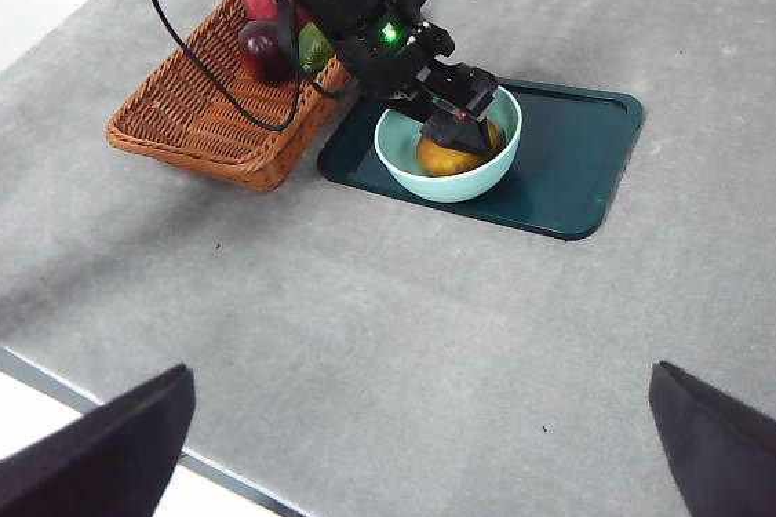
fingers to the teal bowl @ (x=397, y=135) forward along the approach axis ... 42.1cm
end effector lateral offset to the teal bowl ... 2.1cm to the left
